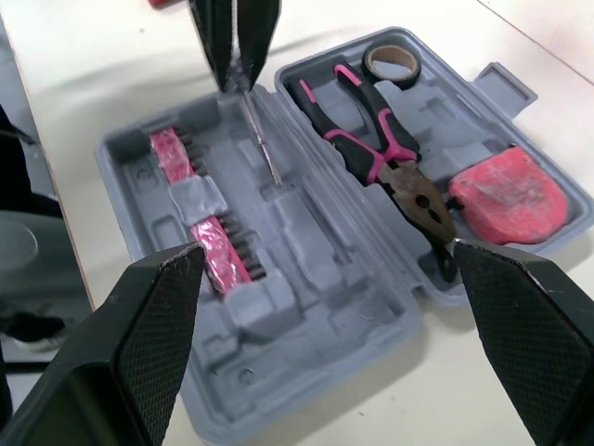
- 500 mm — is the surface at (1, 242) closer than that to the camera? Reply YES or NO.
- YES
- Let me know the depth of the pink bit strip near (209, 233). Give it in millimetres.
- 204 mm
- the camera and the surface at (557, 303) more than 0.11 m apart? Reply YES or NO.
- NO
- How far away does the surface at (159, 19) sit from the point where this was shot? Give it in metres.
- 0.326 m
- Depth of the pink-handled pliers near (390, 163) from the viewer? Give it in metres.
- 0.234 m
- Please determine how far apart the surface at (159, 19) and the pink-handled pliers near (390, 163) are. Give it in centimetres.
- 25.4 cm
